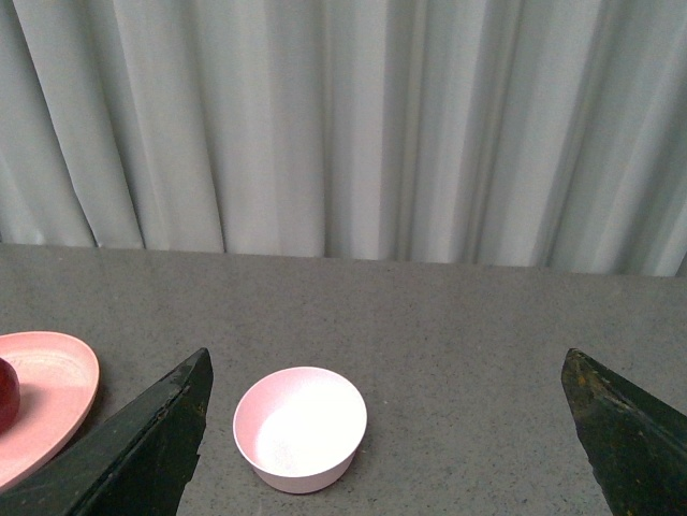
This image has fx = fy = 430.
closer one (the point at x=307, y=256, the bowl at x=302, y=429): The bowl at x=302, y=429
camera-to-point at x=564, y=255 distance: 75.8 cm
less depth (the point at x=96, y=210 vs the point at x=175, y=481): The point at x=175, y=481
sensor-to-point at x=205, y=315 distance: 59.8 cm
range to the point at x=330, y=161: 68.7 cm
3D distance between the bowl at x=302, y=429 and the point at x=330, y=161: 42.0 cm
